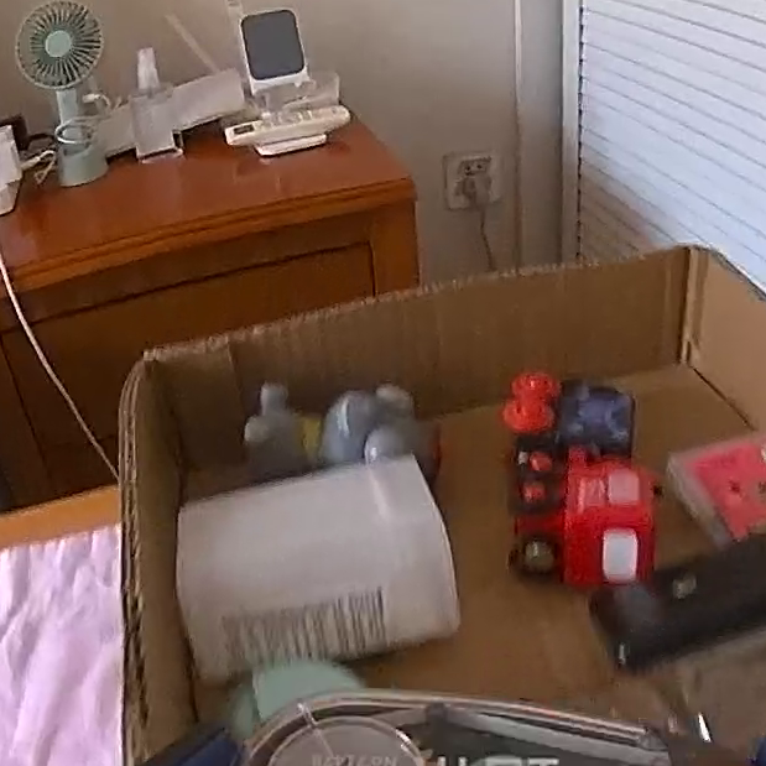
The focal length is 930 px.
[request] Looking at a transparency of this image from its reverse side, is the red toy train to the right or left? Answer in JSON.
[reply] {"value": "left"}
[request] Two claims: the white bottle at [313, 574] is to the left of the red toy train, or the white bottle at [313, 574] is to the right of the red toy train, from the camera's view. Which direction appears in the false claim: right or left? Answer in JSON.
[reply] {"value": "right"}
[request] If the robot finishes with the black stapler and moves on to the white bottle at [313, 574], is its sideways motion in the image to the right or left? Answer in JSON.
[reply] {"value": "left"}
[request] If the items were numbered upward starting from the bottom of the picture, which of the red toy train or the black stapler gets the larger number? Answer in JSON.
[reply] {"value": "the red toy train"}
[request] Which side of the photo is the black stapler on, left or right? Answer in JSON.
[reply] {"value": "right"}
